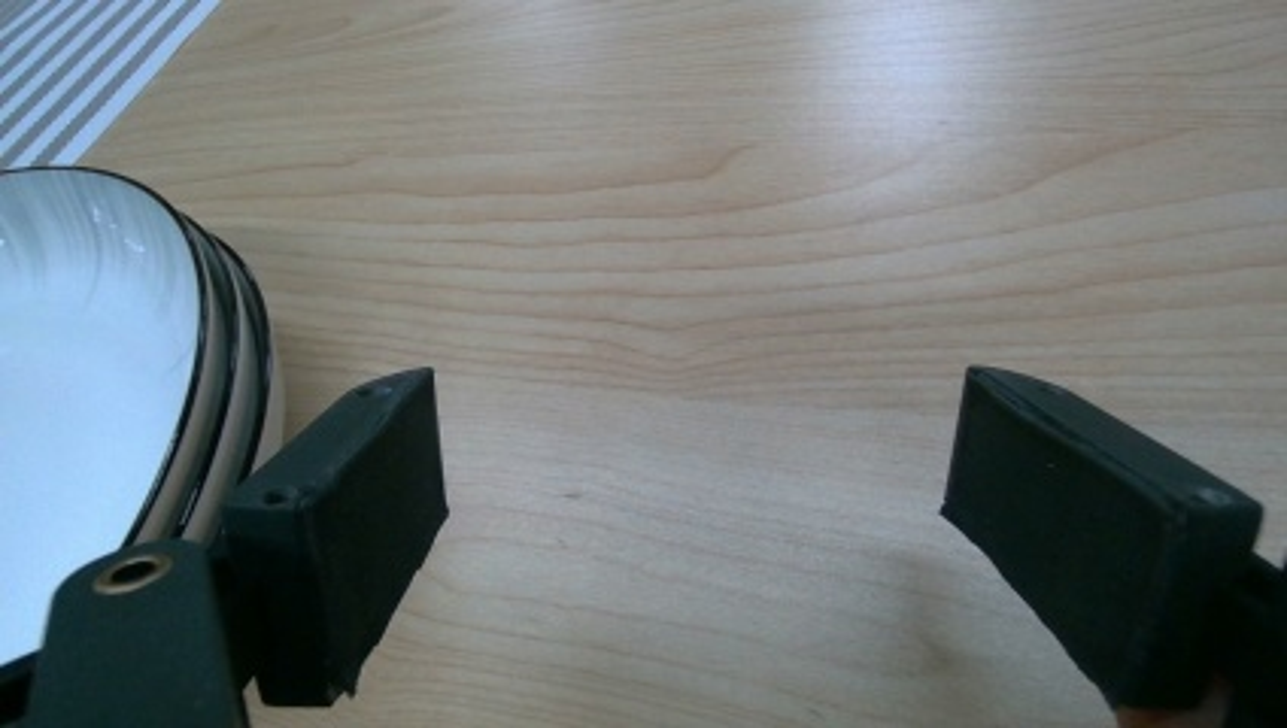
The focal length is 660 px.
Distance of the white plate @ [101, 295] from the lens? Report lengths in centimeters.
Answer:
Close to 16.9 centimeters.
